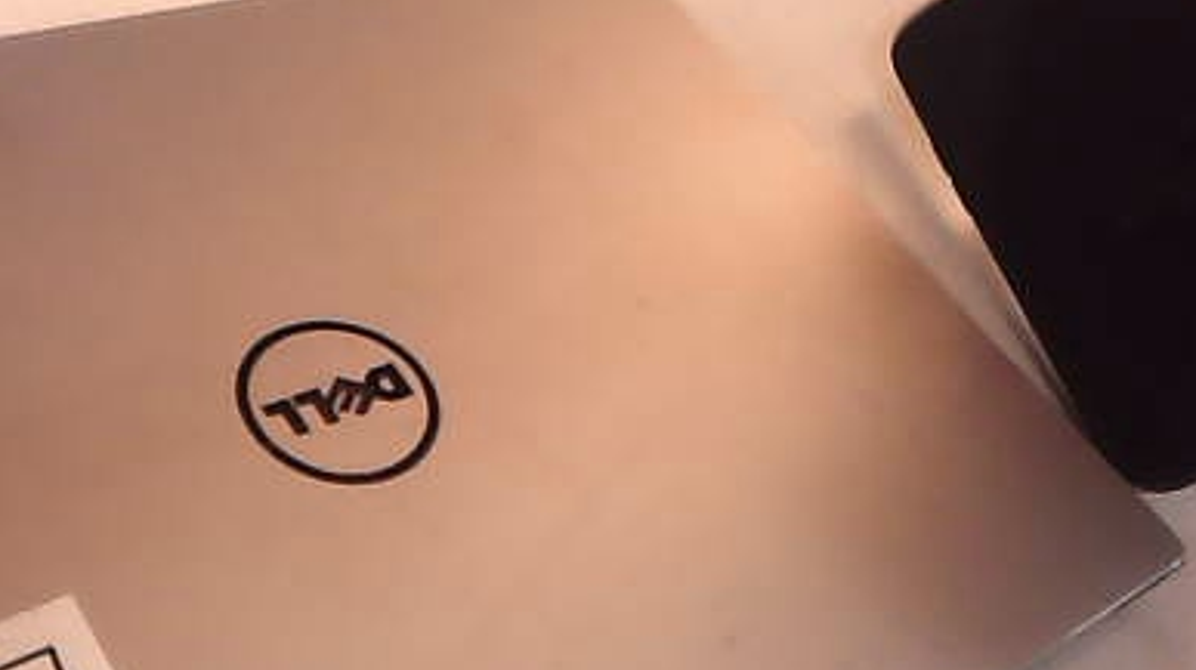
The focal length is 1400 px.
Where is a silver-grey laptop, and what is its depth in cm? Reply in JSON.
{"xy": [520, 480], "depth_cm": 27.6}
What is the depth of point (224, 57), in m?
0.32
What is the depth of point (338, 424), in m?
0.27
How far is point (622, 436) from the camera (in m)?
0.29
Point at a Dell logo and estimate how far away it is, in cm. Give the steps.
Location: (335, 393)
Endpoints: (239, 402), (437, 402)
Size in pixels = 437 - 239 = 198 px
Physical size: about 3.9 cm
Distance = focal length * physical size / size in pixels = 1400 * 3.9 / 198 = 27.6 cm
